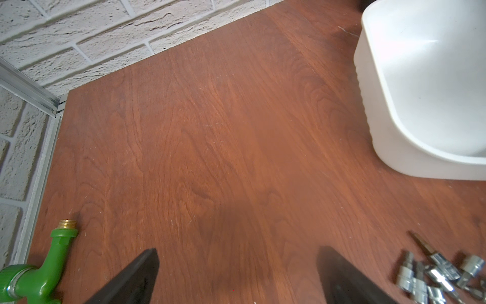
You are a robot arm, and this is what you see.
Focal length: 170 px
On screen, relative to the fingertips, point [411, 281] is lower.
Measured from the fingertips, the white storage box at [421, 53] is 39.0 centimeters away.
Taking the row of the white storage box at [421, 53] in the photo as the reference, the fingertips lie below it.
